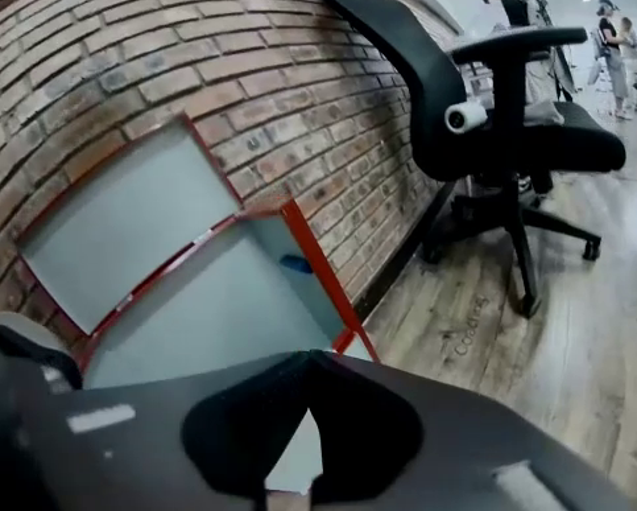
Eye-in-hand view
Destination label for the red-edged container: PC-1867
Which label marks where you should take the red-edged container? The red-edged container should go to the place labelled PC-1867.
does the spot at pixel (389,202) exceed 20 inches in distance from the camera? yep
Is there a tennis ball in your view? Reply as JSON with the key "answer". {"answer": "no"}
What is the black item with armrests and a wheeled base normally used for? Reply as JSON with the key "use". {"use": "sitting on"}
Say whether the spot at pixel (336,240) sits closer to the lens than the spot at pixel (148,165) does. nope
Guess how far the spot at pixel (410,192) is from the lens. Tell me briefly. Depth: 30.7 inches.
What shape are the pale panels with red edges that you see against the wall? They are rectangular.
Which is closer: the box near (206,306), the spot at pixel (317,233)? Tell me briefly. The box near (206,306), it seems.
